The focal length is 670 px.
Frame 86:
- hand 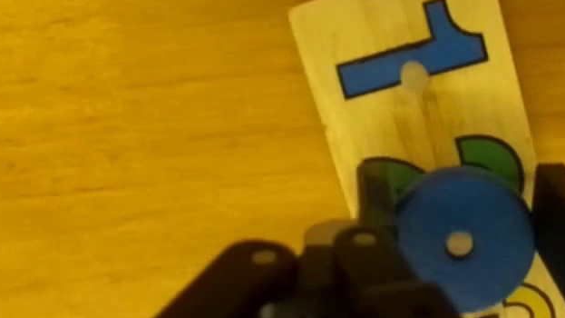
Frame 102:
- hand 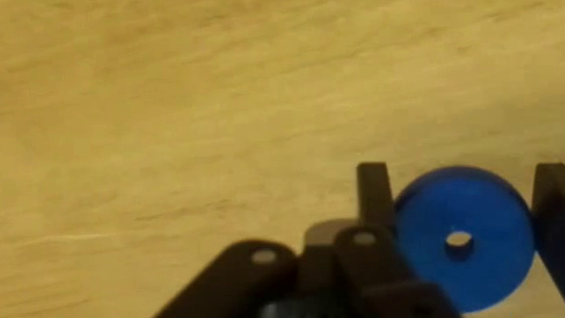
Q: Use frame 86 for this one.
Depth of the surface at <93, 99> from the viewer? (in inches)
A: 8.0 inches.
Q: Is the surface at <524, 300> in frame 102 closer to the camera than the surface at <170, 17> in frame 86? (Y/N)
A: N.
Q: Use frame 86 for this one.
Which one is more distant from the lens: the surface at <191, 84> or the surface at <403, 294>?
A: The surface at <191, 84>.
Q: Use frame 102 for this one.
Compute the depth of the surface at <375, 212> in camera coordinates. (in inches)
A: 5.5 inches.
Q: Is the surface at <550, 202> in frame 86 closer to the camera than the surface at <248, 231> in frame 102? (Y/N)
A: Y.
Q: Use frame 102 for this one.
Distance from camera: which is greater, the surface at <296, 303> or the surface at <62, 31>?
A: The surface at <62, 31>.
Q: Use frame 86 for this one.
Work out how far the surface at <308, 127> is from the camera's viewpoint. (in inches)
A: 7.8 inches.
